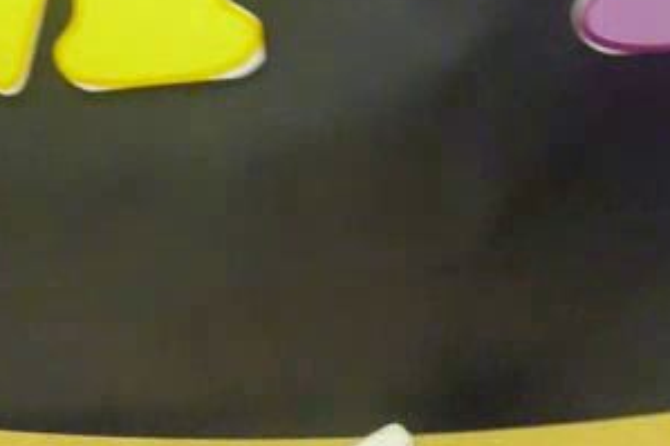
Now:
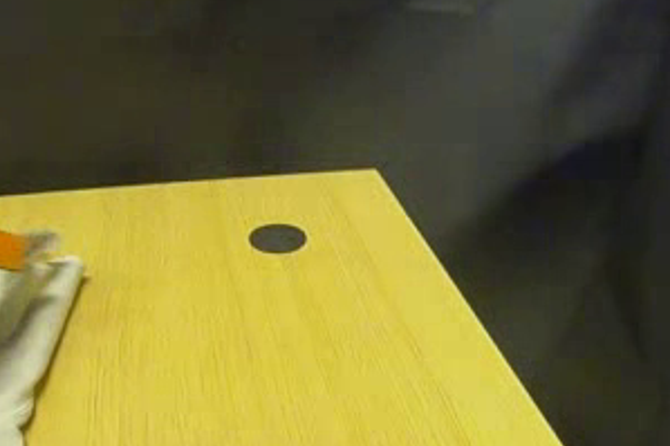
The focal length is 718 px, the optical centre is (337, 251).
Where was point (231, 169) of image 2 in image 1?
[509, 425]
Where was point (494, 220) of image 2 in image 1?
out of view
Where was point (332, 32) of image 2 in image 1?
[658, 256]
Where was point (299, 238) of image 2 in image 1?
out of view
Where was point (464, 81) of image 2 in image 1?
out of view
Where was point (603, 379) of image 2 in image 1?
out of view
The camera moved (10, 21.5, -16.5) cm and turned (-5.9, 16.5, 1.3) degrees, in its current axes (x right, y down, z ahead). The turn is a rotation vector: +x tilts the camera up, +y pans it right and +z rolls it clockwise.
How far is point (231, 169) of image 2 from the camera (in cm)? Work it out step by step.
Same point in image 1: (509, 425)
Lens distortion: too large to triangulate
Depth ~ 82.3 cm
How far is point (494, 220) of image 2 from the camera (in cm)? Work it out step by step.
Same point in image 1: out of view, so can't triangulate
Depth ~ 90.1 cm
